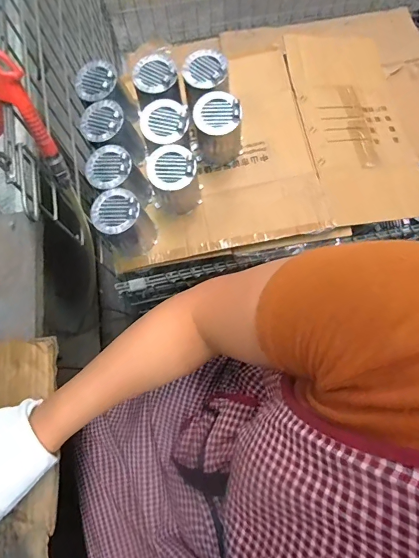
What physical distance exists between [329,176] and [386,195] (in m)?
0.128

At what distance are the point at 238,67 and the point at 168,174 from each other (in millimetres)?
381

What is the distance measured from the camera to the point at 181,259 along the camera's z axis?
29.12 inches

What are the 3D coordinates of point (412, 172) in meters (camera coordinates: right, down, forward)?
(0.434, -0.227, 0.798)

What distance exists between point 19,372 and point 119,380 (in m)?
0.133

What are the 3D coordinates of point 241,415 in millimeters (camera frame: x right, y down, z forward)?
(36, 153, 418)

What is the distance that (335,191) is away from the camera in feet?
2.468

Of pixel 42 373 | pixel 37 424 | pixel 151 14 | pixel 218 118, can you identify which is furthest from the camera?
pixel 151 14

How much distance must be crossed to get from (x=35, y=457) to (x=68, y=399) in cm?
6.1

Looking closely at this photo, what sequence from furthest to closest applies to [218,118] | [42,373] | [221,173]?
[221,173]
[218,118]
[42,373]

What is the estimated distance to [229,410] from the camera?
1.400 ft

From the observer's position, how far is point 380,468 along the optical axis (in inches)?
7.40

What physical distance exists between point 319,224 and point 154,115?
0.366 meters

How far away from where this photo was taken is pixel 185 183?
660mm

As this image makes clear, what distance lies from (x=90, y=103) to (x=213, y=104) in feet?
0.782

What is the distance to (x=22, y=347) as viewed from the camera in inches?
17.29

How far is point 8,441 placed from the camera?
0.358 m

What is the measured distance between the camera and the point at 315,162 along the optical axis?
76.3cm

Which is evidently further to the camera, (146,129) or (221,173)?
(221,173)

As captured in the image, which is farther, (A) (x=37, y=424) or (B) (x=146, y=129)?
(B) (x=146, y=129)

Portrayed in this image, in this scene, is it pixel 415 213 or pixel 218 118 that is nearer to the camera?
pixel 218 118

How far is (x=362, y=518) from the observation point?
0.647 ft

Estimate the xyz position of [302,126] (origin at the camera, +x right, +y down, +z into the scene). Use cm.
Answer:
(19.7, -32.1, 78.7)
